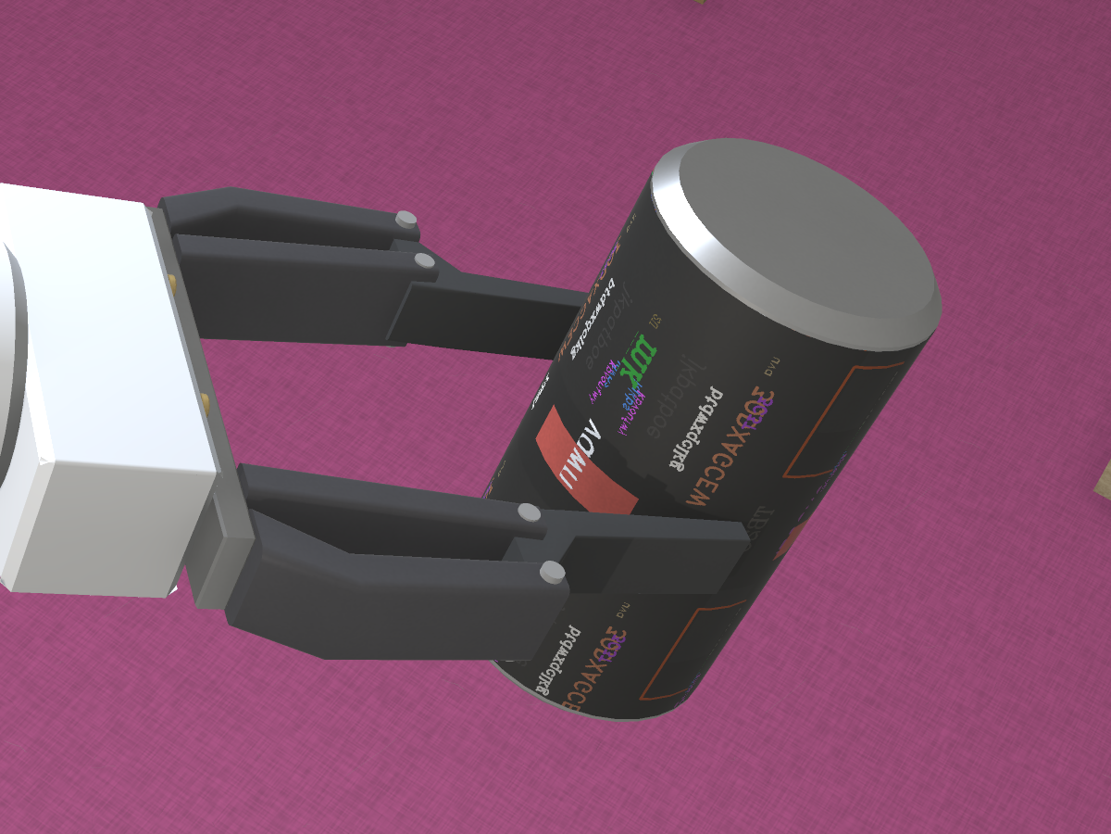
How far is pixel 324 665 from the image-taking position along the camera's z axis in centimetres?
159.4

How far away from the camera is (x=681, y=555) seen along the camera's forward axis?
391 mm

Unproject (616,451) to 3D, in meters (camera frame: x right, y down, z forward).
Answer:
(0.012, 0.007, 0.397)

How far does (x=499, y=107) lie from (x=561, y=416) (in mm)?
1648

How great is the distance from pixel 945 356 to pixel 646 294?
153.5cm

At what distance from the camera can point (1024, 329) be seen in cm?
190.8

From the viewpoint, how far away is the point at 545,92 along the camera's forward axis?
2.044 metres

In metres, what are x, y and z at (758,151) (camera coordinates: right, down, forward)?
(0.043, -0.056, 0.409)

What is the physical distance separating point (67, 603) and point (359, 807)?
306 millimetres

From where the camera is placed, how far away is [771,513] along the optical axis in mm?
401

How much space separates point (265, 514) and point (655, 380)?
0.280 ft

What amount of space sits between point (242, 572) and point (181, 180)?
5.322 ft

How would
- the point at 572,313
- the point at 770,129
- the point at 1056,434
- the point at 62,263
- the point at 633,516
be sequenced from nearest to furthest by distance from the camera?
the point at 62,263 → the point at 633,516 → the point at 572,313 → the point at 1056,434 → the point at 770,129

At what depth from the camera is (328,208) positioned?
421 millimetres

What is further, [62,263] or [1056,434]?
[1056,434]

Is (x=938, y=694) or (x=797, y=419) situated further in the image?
(x=938, y=694)

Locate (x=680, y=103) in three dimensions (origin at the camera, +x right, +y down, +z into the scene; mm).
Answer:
(132, -333, 2056)

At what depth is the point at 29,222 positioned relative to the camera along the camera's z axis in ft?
1.199

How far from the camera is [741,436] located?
38.5 centimetres

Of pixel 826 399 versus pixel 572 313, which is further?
pixel 572 313

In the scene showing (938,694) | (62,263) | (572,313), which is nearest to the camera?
(62,263)

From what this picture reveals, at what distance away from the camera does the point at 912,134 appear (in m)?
2.063

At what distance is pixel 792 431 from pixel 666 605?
0.173 feet
